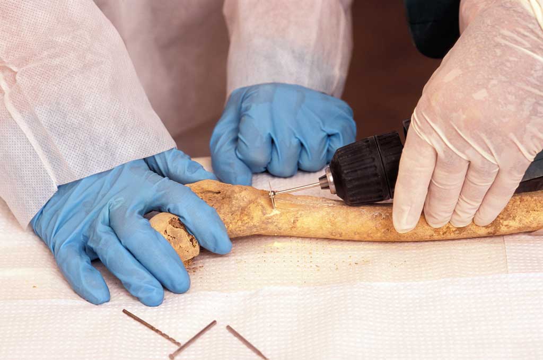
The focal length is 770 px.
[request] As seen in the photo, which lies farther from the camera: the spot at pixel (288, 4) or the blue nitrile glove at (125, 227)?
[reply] the spot at pixel (288, 4)
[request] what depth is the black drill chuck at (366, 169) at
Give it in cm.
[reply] 51 cm
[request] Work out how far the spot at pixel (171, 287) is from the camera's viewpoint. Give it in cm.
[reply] 51 cm
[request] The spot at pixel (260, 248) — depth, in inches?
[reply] 22 in
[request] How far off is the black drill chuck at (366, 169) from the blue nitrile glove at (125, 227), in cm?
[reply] 17 cm
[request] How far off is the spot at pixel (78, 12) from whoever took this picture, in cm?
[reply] 56 cm
